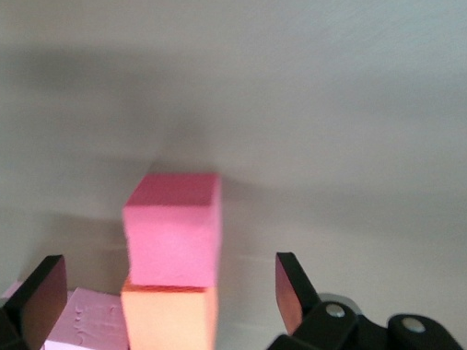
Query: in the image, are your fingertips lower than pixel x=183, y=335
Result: No.
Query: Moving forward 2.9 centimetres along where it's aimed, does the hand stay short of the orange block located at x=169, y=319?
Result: Yes
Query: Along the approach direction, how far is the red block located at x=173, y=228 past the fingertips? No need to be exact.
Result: About 6 centimetres, forward only.
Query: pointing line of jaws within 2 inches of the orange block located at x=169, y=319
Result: No
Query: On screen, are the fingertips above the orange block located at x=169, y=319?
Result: Yes.
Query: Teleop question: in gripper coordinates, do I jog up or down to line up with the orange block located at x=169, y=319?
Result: Move down.
